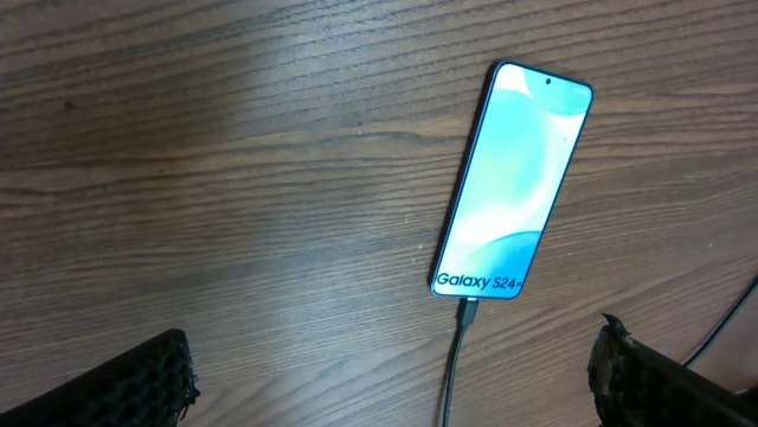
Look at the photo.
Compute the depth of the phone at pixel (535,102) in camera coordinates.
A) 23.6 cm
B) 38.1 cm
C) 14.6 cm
A)
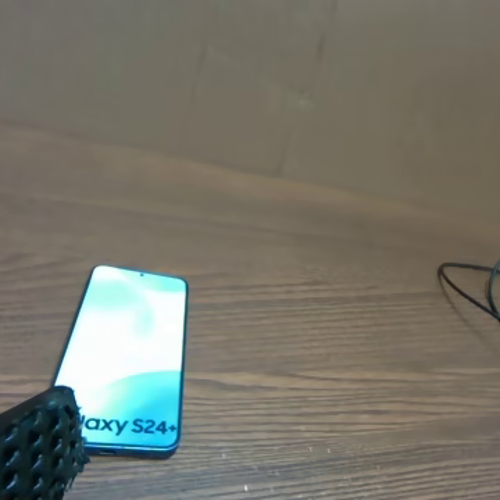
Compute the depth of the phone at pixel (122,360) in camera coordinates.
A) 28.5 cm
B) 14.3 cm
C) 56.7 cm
A)
